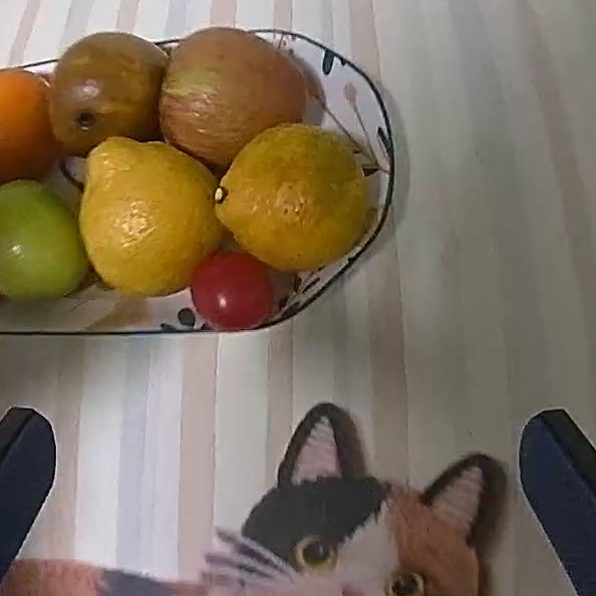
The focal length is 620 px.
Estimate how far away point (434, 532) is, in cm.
22.7
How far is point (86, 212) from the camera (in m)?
0.241
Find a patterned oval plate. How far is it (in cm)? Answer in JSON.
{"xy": [347, 103], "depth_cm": 28.9}
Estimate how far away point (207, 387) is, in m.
0.267
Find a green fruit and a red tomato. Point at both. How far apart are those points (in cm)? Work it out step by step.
Green fruit: pixel (24, 244), depth ≈ 24.9 cm
Red tomato: pixel (230, 289), depth ≈ 23.4 cm
Offset in the image plane ≈ 9.2 cm
Depth offset = 24.9 - 23.4 = 1.5 cm
Straight-line distance = √(offset in the image plane² + depth offset²) = √(9.2² + 1.5²) = 9.3 cm
